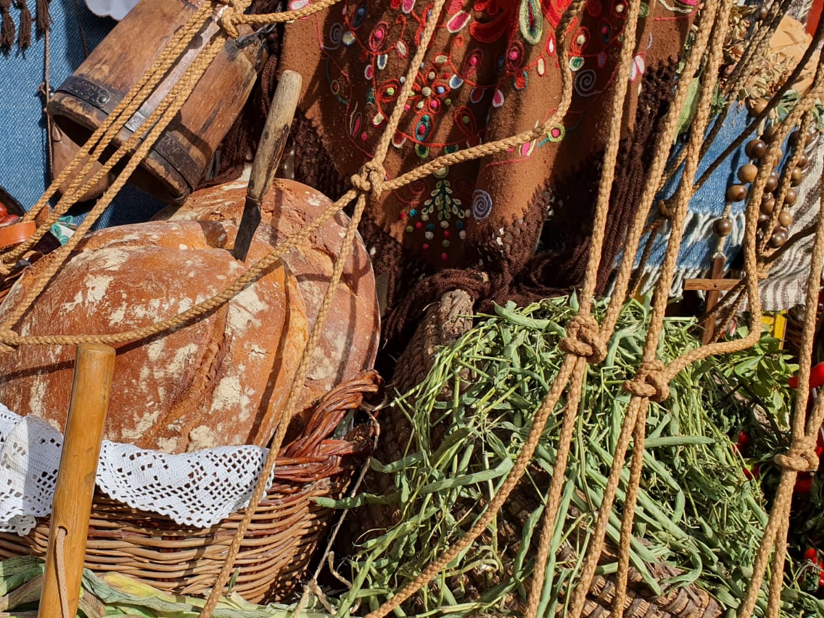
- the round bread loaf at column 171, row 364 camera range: 110.2 cm.
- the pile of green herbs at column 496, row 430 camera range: 106.7 cm.
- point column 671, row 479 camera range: 101.8 cm.
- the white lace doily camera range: 101.1 cm.
